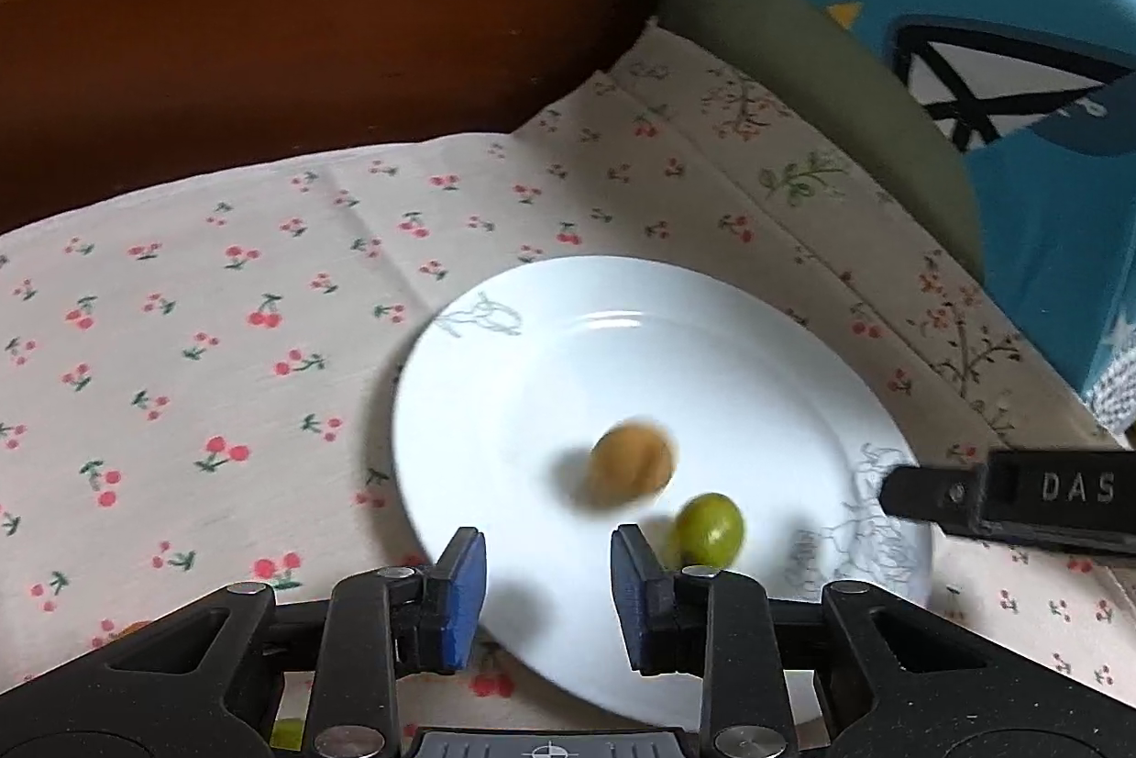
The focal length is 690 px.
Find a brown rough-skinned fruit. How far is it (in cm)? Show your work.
Position in the image: (634, 458)
Edges: (587, 472), (672, 449)
Apparent size = sqrt((672 - 587)^2 + (472 - 449)^2) = 88 px
Physical size: about 2.9 cm
Distance from the camera = focal length * physical size / apparent size = 690 * 2.9 / 88 = 22.7 cm
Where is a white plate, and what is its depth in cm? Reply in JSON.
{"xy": [547, 354], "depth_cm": 26.4}
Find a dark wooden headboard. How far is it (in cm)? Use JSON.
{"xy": [69, 31], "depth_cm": 22.7}
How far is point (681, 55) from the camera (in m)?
0.350
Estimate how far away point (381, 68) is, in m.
0.330
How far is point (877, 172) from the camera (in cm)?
28.0
